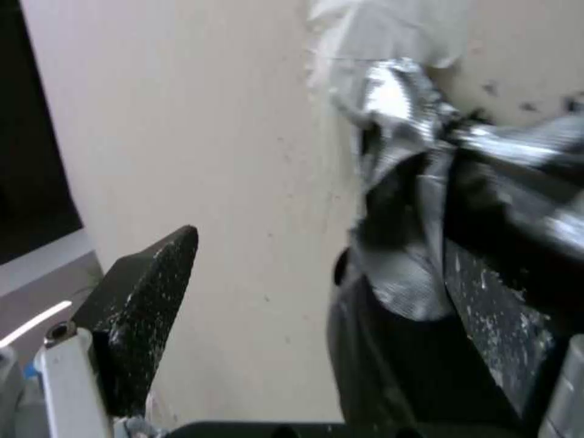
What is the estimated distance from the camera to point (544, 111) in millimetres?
92

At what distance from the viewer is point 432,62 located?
0.384 ft

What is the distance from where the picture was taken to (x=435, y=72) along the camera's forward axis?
0.376 ft

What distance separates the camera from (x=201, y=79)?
24.9cm

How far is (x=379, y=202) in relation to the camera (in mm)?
118

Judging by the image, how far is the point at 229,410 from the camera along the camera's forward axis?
1.580 feet

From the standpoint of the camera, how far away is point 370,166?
4.90 inches

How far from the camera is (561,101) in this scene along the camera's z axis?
0.292 feet

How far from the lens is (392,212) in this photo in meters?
0.117

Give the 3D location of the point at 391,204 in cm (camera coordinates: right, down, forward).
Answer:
(3.8, -0.5, 11.6)
